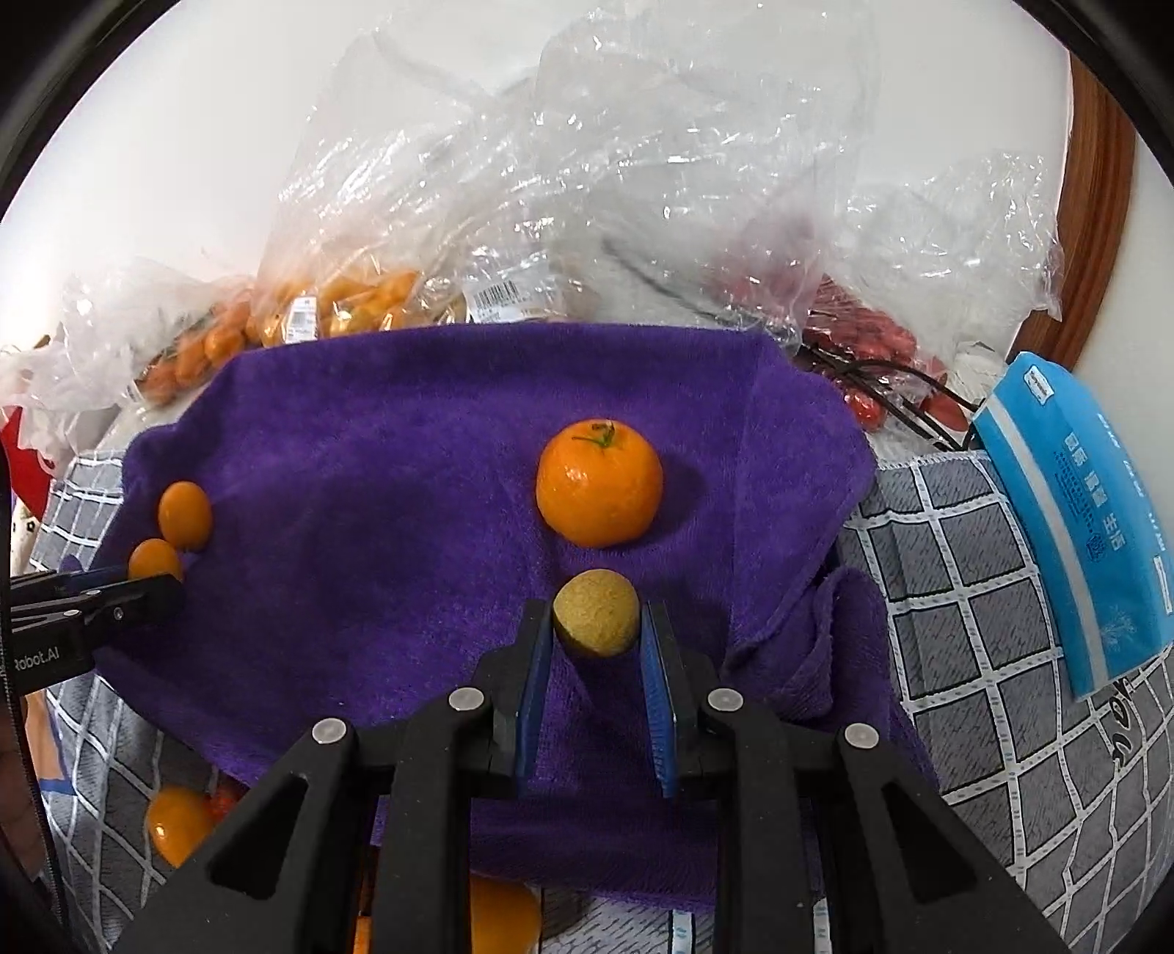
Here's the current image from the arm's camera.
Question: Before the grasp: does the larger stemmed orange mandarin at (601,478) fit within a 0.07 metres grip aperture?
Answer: Yes.

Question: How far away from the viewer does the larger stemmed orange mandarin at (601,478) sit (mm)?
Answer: 139 millimetres.

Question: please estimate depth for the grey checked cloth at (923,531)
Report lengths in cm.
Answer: 15.6 centimetres.

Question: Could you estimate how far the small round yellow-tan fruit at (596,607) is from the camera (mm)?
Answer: 114 millimetres.

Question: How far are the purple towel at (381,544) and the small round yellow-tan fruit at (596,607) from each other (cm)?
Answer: 9.8 centimetres.

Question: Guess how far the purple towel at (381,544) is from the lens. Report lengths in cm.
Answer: 16.3 centimetres.

